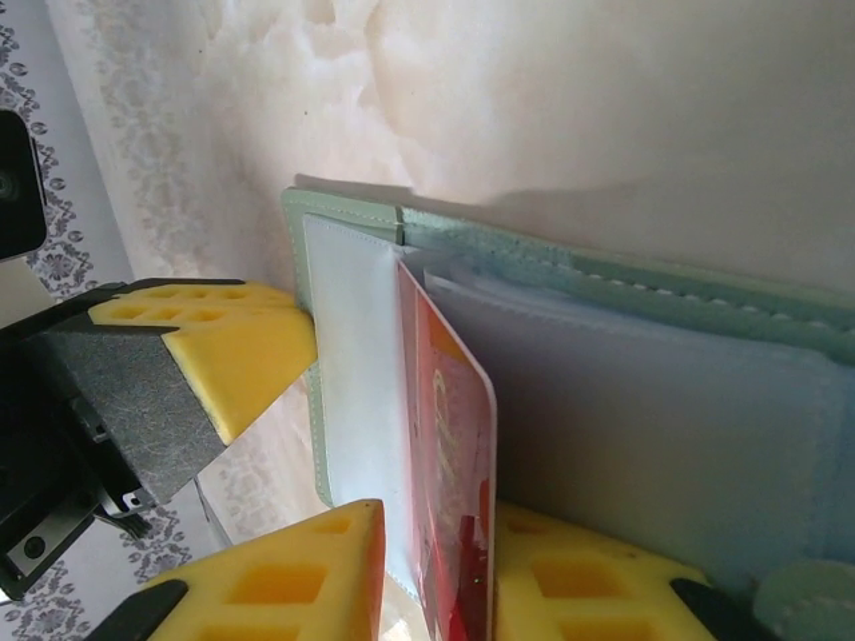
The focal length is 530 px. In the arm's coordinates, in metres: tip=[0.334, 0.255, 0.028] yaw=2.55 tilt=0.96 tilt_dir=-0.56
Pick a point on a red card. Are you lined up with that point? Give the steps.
Red card: pixel (448, 454)
Where the gripper would land if lowered straight down: (431, 524)
Error right in the image ≈ 0.005 m
Error up in the image ≈ 0.020 m
Image right, in the arm's axes = (cos(yaw), sin(yaw)) = (cos(2.55), sin(2.55)) = (-0.830, 0.558)
Image up, in the arm's axes = (-sin(yaw), cos(yaw)) = (-0.558, -0.830)
Move = error right × image right + error up × image up = 0.005 × (-0.830, 0.558) + 0.020 × (-0.558, -0.830) = (-0.015, -0.014) m
Goal = tip + move = (0.334, 0.255) + (-0.015, -0.014) = (0.319, 0.241) m
Distance to move = √((-0.015)² + (-0.014)²) = 0.021 m
Lined up (within 0.02 m)? 0.021 ≥ 0.02, so no
